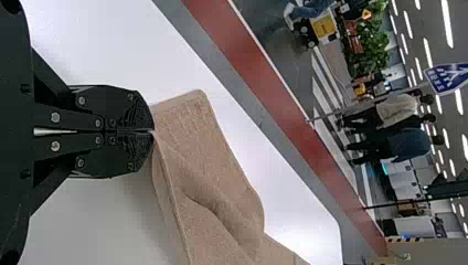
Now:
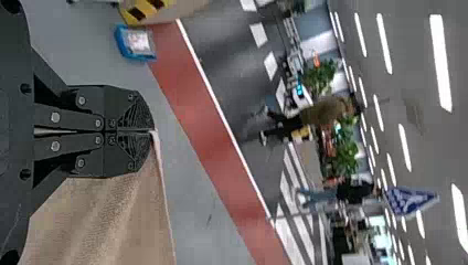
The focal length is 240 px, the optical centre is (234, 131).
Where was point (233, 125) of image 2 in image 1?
[260, 37]
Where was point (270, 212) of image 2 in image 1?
[309, 116]
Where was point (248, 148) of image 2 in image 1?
[279, 59]
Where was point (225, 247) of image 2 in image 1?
[278, 149]
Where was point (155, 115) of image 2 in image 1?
[192, 39]
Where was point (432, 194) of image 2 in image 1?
out of view
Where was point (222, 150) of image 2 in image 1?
[256, 64]
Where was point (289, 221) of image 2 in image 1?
[326, 122]
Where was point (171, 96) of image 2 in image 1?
[199, 17]
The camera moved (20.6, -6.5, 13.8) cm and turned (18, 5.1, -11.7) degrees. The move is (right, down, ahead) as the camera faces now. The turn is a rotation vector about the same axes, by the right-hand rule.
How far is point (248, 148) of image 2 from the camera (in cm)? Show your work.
In image 1: (279, 59)
Lens distortion: small
Corrected for the turn = (279, 59) rotated by (-18, -5.1, 11.7) degrees = (261, 144)
Disparity in x = 261 - 248 = 13 px
Pixels from centre = 261 - 234 = 27 px
Depth = (focal length · move right - pixels from centre · move ahead) / disparity = (240 · 20.6 - 27 · 13.8) / 13 = (4944 - 372.6) / 13 = 4571.4 / 13 = 351.6 cm
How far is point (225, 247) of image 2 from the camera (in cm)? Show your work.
In image 1: (278, 149)
Lens distortion: small
Corrected for the turn = (278, 149) rotated by (-18, -5.1, 11.7) degrees = (246, 235)
Disparity in x = 246 - 225 = 21 px
Pixels from centre = 246 - 234 = 12 px
Depth = (focal length · move right - pixels from centre · move ahead) / disparity = (240 · 20.6 - 12 · 13.8) / 21 = (4944 - 165.6) / 21 = 4778.4 / 21 = 227.5 cm
